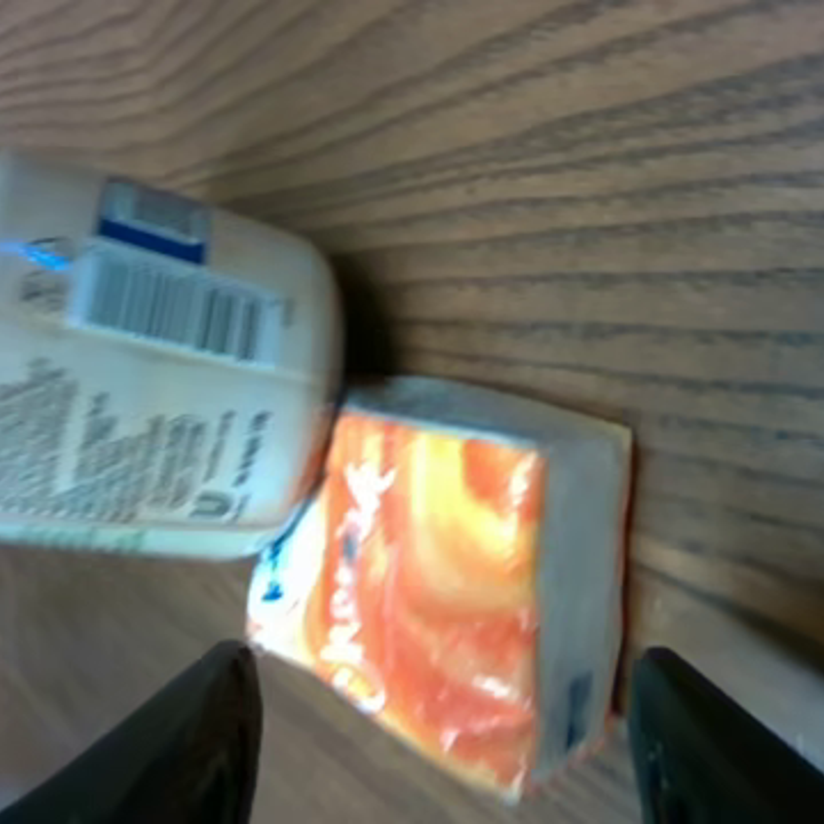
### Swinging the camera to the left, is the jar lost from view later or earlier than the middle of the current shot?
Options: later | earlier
later

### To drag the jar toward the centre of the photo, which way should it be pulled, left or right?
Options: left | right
right

